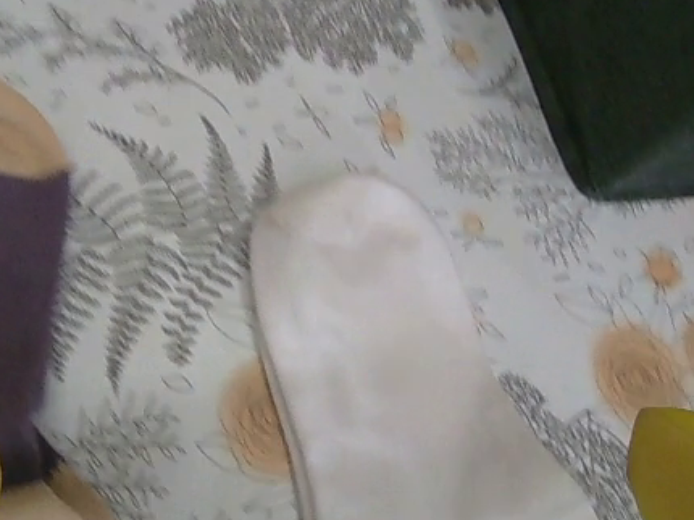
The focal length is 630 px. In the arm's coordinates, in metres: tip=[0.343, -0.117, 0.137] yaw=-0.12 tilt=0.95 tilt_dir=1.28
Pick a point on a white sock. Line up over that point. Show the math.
White sock: pixel (404, 423)
Where the gripper would land: (218, 498)
Gap right in the image ≈ 0.065 m
Gap up in the image ≈ 0.024 m
Image right, in the arm's axes = (cos(yaw), sin(yaw)) = (cos(-0.12), sin(-0.12)) = (0.993, -0.120)
Image up, in the arm's axes = (-sin(yaw), cos(yaw)) = (0.120, 0.993)
Move = gap right × image right + gap up × image up = 0.065 × (0.993, -0.120) + 0.024 × (0.120, 0.993) = (0.067, 0.016) m
Target = tip + move = (0.343, -0.117) + (0.067, 0.016) = (0.410, -0.101) m
Length of the move = √(0.067² + 0.016²) = 0.069 m
Lined up to begin with (within 0.02 m)? 0.069 ≥ 0.02, so no
